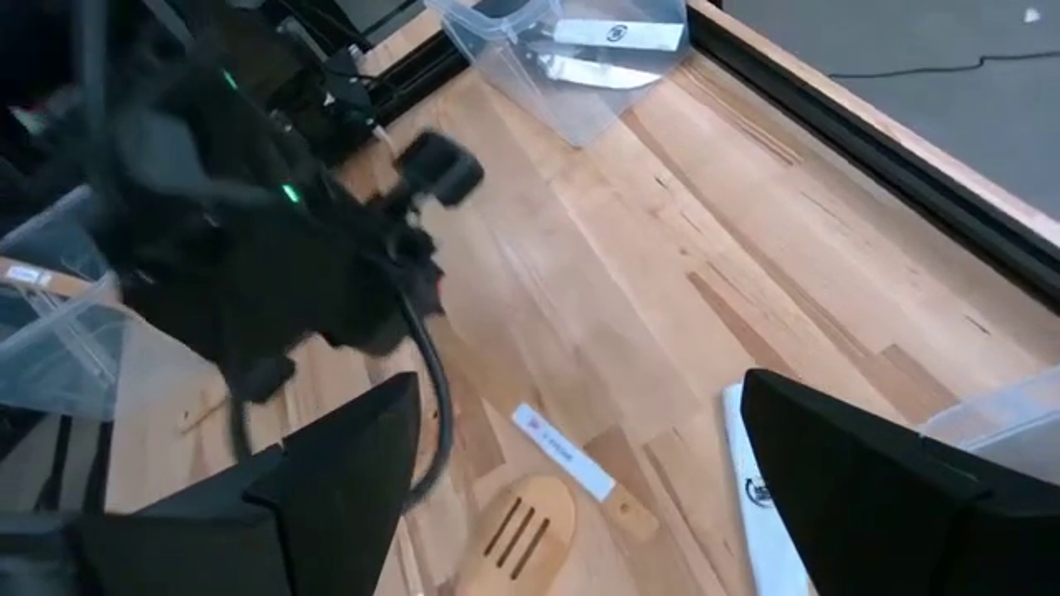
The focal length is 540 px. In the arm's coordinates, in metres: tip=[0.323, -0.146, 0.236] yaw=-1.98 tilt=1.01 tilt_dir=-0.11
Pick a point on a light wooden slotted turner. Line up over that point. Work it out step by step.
Light wooden slotted turner: at (520, 543)
Where the gripper would land: (748, 553)
Offset right in the image ~ -0.134 m
Offset up in the image ~ 0.013 m
Image right, in the arm's axes = (cos(yaw), sin(yaw)) = (cos(-1.98), sin(-1.98)) = (-0.398, -0.917)
Image up, in the arm's axes = (-sin(yaw), cos(yaw)) = (0.917, -0.398)
Move = offset right * image right + offset up * image up = -0.134 * (-0.398, -0.917) + 0.013 * (0.917, -0.398) = (0.065, 0.118) m
New position = tip + move = (0.323, -0.146) + (0.065, 0.118) = (0.388, -0.028) m
Distance to move = sqrt(0.065**2 + 0.118**2) = 0.135 m
Lined up to begin with (within 0.02 m)? 0.135 >= 0.02, so no
